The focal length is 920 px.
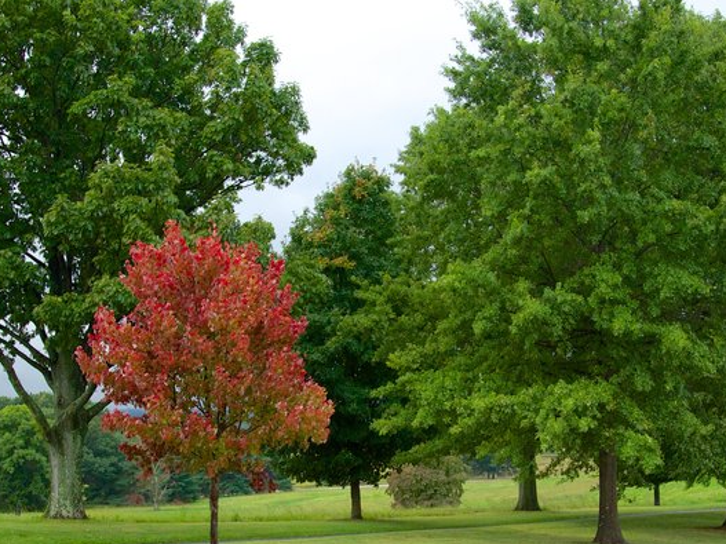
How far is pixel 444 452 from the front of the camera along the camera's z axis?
31828 millimetres

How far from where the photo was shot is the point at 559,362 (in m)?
26.1

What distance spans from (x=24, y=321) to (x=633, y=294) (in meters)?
17.8

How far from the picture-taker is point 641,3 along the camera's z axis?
25895 mm

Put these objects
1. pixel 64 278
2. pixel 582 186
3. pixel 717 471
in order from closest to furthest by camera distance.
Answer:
pixel 582 186, pixel 64 278, pixel 717 471

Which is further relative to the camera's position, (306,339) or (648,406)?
(306,339)

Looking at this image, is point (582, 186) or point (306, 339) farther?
point (306, 339)

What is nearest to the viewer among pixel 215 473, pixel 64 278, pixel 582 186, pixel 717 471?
pixel 215 473

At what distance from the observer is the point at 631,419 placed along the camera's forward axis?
76.1 ft

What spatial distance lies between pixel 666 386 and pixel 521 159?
713 centimetres

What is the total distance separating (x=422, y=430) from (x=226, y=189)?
11.7m

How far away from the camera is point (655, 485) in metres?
59.5

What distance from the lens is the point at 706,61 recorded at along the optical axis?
2594 centimetres

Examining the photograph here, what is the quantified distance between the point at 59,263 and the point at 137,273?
1357 centimetres

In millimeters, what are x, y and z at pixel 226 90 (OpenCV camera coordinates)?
(-4261, -5665, 28575)

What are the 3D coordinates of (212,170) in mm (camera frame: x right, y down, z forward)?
(-4503, -3047, 27389)

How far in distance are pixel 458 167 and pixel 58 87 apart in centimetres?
1210

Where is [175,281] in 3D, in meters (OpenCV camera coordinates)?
(-3.26, 0.17, 15.86)

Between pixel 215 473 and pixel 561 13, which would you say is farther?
pixel 561 13

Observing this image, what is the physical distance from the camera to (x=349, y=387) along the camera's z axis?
1363 inches

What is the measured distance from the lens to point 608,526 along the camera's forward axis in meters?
26.2

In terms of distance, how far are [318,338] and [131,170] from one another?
518 inches

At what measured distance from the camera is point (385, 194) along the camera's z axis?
36.9 m
